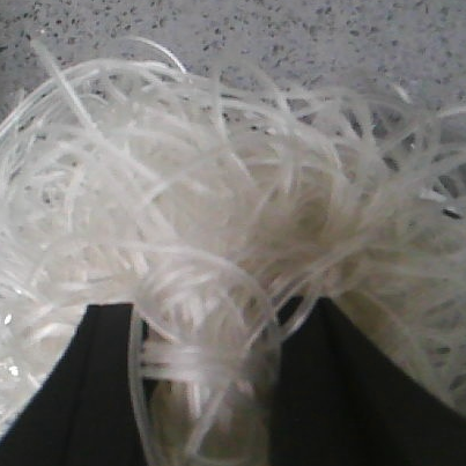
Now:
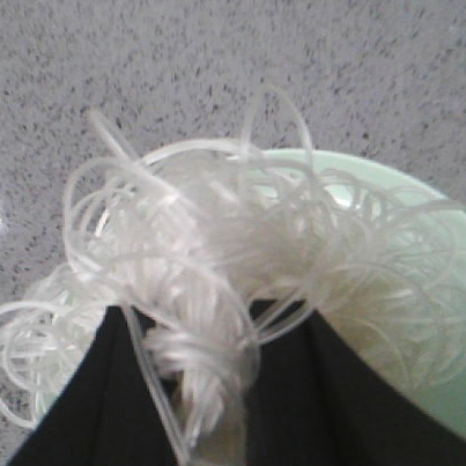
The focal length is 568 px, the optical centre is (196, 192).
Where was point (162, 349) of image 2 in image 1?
moved
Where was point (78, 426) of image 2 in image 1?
on the gripper
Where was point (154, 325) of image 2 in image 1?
on the gripper
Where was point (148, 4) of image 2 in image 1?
out of view
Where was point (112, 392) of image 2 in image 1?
on the gripper
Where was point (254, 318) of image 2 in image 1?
on the gripper
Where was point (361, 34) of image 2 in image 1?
out of view
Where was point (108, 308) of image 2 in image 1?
on the gripper
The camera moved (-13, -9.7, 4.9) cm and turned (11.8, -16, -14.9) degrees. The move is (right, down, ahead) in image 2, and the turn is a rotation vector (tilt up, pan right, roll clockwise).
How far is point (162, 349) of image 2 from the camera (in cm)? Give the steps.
In image 1: it moved, so can't triangulate
Estimated depth ≈ 9.7 cm
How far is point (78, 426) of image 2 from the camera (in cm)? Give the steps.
In image 1: it moves with the camera, so can't triangulate
Estimated depth ≈ 7.7 cm
